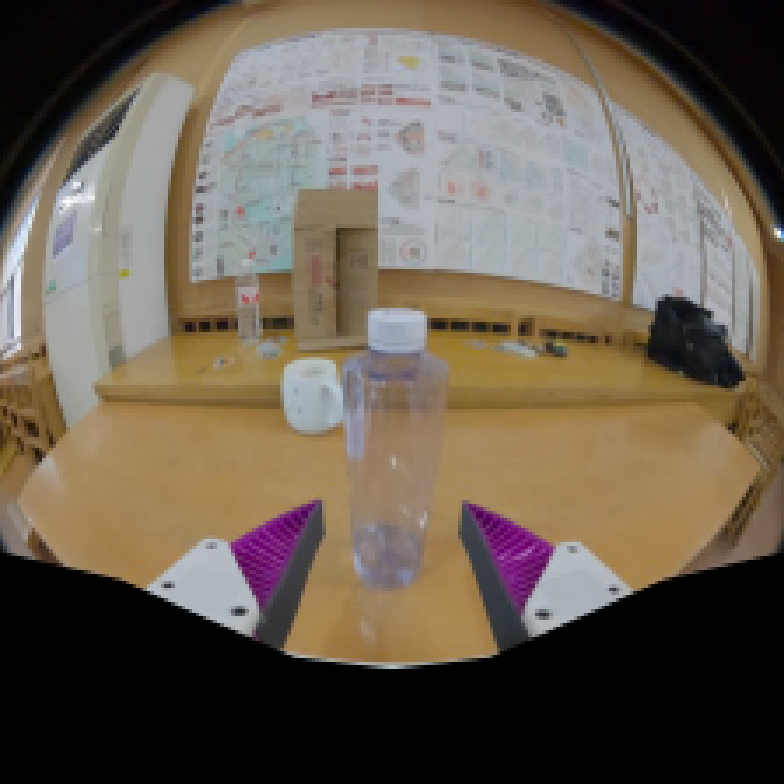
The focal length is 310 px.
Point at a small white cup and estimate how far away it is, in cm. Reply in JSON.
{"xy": [313, 397], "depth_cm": 43.2}
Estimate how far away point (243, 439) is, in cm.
44.2
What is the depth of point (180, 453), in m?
0.39
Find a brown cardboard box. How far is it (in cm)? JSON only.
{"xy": [337, 232], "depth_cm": 71.8}
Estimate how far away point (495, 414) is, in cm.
55.4
